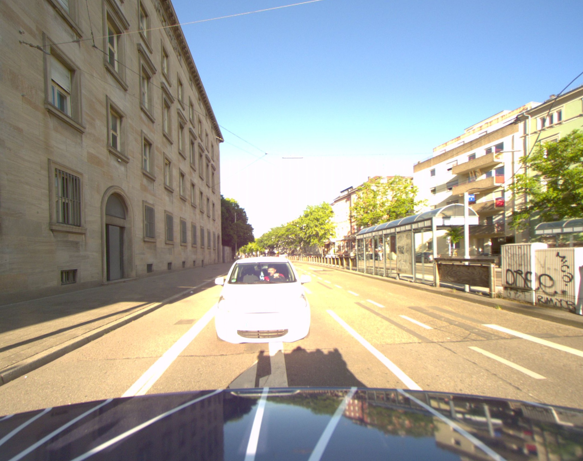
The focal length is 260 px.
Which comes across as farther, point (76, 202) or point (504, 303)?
point (76, 202)

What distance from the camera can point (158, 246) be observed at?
1662 centimetres

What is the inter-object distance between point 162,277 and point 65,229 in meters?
8.12

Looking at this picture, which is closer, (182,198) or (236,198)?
(182,198)

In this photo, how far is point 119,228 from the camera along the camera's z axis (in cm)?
1292

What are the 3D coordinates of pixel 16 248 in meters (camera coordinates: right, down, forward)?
(-8.15, 0.50, 6.88)

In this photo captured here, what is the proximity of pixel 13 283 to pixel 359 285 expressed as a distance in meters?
12.6

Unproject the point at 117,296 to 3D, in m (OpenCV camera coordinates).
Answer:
(-6.67, 2.48, 9.08)

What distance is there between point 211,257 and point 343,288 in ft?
81.4

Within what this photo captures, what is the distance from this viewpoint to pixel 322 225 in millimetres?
66639

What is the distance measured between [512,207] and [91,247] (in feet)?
132

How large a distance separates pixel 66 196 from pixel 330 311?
35.4 feet

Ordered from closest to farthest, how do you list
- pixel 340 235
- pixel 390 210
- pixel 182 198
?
1. pixel 182 198
2. pixel 390 210
3. pixel 340 235

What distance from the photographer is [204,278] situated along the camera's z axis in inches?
654

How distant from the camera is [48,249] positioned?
802 centimetres

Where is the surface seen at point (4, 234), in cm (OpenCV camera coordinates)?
(-813, 9, 660)

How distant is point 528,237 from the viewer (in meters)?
30.9

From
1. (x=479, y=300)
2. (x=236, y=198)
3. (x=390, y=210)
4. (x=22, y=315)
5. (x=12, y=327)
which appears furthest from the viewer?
(x=236, y=198)

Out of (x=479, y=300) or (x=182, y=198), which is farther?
(x=182, y=198)

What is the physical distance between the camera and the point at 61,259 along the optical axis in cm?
853

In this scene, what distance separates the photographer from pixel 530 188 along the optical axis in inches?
991

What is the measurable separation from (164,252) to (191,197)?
867 cm

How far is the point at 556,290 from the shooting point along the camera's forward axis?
6.04 m
